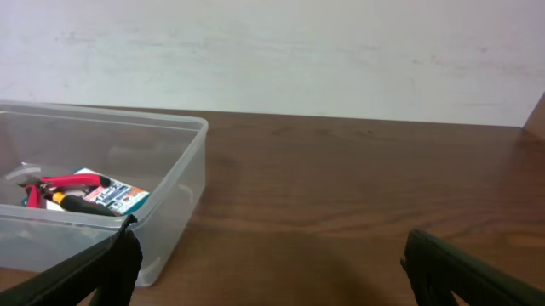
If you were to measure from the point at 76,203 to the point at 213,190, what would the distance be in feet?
0.52

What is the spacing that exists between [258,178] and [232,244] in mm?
126

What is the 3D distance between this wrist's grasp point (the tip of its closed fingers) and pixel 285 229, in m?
0.24

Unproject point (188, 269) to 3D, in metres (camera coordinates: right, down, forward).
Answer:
(-0.082, 0.118, 0.277)

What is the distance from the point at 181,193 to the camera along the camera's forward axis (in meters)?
0.29

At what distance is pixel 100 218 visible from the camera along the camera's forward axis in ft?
0.68

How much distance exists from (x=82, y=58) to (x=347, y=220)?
613mm

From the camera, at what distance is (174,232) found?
0.960 ft

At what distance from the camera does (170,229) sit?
279 millimetres

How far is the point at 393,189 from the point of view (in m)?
0.40

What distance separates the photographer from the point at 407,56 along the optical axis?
546mm

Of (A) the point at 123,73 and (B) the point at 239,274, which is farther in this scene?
(A) the point at 123,73

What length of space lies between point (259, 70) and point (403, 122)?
33.5 centimetres

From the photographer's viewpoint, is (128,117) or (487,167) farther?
(487,167)

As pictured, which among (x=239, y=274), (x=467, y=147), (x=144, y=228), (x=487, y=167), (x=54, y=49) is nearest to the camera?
(x=144, y=228)

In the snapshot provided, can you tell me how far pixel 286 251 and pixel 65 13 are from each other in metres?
0.61

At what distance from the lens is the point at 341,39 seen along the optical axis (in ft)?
1.75

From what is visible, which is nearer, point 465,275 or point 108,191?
point 465,275

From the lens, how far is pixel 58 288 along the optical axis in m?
0.06

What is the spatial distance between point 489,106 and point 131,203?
708 mm

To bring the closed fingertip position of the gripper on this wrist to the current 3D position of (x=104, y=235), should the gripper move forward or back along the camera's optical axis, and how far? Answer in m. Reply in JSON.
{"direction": "forward", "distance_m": 0.115}

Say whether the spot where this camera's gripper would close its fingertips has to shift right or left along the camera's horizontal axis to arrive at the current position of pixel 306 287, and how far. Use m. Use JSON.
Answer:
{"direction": "right", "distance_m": 0.035}

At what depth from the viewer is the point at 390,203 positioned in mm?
374

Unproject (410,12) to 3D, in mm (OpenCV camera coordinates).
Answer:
(260, -259, 506)

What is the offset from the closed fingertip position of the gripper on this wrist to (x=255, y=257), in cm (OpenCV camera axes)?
(-1.6, 7.7, 19.8)

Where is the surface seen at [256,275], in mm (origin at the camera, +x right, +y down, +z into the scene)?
(-13, 123, 273)

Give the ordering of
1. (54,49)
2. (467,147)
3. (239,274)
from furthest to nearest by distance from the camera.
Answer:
(54,49) → (467,147) → (239,274)
